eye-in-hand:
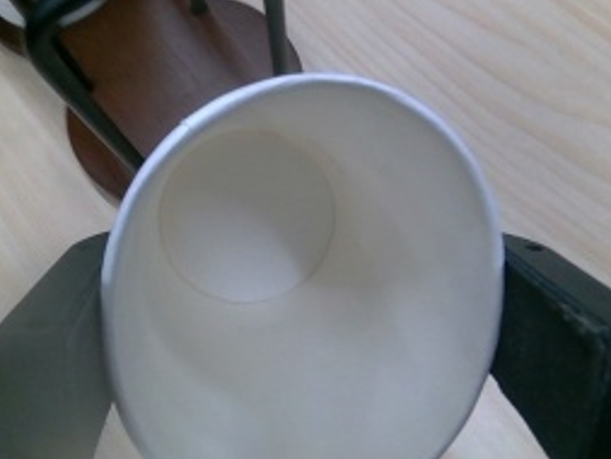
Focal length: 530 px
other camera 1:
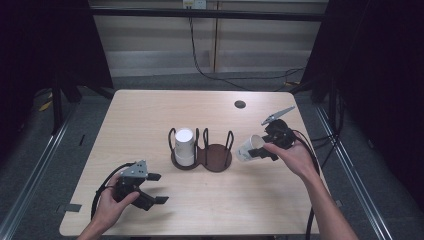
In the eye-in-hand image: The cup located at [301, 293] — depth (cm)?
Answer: ~15.2 centimetres
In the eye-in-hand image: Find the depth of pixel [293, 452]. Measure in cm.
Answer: ~9.2 centimetres
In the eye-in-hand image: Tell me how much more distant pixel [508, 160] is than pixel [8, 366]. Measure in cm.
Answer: ~16.1 centimetres
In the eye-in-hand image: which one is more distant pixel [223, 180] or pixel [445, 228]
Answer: pixel [223, 180]
